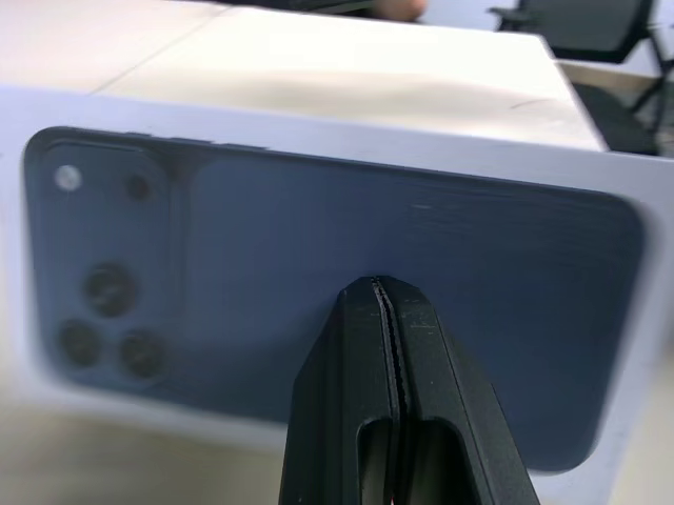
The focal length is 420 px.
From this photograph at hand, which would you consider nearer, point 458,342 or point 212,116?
point 458,342

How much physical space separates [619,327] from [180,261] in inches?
4.12

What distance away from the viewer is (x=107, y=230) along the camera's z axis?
0.103 metres

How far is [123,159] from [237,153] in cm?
2.8

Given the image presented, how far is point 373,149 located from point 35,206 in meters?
0.084

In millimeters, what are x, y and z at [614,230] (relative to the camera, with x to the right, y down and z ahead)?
(61, -5, 90)

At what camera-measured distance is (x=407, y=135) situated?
0.309ft

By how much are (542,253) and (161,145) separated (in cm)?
9.3

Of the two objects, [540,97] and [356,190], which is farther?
[540,97]

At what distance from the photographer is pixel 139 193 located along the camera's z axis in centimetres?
10.1

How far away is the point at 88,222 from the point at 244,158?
1.71 inches

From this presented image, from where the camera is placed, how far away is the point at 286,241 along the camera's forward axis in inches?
3.93

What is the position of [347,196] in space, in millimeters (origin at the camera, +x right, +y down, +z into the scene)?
(2, -13, 96)

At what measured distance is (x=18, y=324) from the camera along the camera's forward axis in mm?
110

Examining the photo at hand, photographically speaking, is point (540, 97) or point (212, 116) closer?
point (212, 116)

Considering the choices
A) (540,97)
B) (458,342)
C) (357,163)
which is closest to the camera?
(458,342)

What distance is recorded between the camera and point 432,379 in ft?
0.207

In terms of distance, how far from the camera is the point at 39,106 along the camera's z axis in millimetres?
100

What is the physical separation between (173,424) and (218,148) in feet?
0.248

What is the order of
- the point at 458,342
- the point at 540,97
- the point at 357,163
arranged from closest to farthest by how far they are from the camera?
the point at 458,342 → the point at 357,163 → the point at 540,97

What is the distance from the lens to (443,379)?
0.209 feet

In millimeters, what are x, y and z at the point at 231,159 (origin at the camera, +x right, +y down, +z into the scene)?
(-25, -23, 98)

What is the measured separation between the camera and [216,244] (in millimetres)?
102
